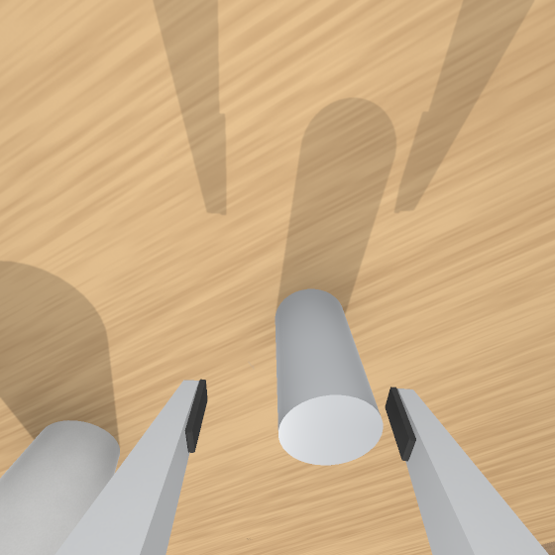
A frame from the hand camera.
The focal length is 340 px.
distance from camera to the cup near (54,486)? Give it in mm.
Maybe 168 mm.
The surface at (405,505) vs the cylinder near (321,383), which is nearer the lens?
The cylinder near (321,383) sits closer.
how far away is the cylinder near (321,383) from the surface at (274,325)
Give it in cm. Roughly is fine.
About 7 cm.
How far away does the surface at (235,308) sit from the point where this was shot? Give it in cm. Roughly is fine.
It's roughly 17 cm from the lens.
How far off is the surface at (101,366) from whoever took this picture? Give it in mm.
Roughly 185 mm.
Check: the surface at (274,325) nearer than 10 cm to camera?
no
